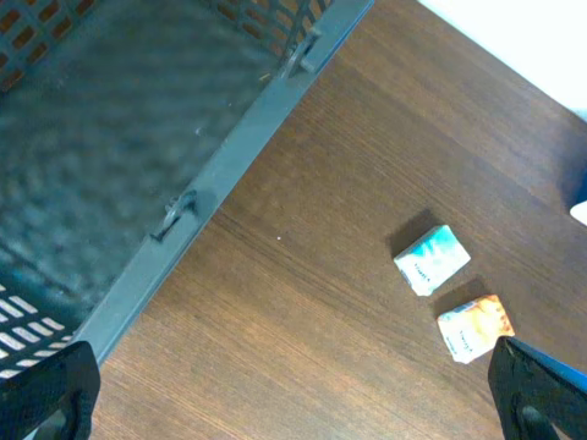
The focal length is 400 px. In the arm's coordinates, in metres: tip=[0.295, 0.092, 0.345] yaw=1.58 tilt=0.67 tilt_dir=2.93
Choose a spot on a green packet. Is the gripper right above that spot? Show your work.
Green packet: at (435, 256)
Going straight down, the gripper lands at: (241, 310)
Error right in the picture ≈ 0.221 m
Error up in the picture ≈ 0.065 m
Picture right, in the arm's axes = (cos(yaw), sin(yaw)) = (cos(1.58), sin(1.58)) = (-0.009, 1.000)
Picture up, in the arm's axes = (-sin(yaw), cos(yaw)) = (-1.000, -0.009)
Move = error right × picture right + error up × picture up = 0.221 × (-0.009, 1.000) + 0.065 × (-1.000, -0.009) = (-0.067, 0.220) m
Goal = tip + move = (0.295, 0.092) + (-0.067, 0.220) = (0.228, 0.312) m
Distance to move = √((-0.067)² + 0.220²) = 0.230 m
Lined up (within 0.02 m)? 0.230 ≥ 0.02, so no
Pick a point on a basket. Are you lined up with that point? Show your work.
Basket: at (98, 109)
Going straight down, the gripper lands at: (241, 310)
Error right in the picture ≈ -0.161 m
Error up in the picture ≈ 0.210 m
Picture right, in the arm's axes = (cos(yaw), sin(yaw)) = (cos(1.58), sin(1.58)) = (-0.009, 1.000)
Picture up, in the arm's axes = (-sin(yaw), cos(yaw)) = (-1.000, -0.009)
Move = error right × picture right + error up × picture up = -0.161 × (-0.009, 1.000) + 0.210 × (-1.000, -0.009) = (-0.209, -0.163) m
Goal = tip + move = (0.295, 0.092) + (-0.209, -0.163) = (0.086, -0.071) m
Distance to move = √((-0.209)² + (-0.163)²) = 0.265 m
Lined up (within 0.02 m)? 0.265 ≥ 0.02, so no
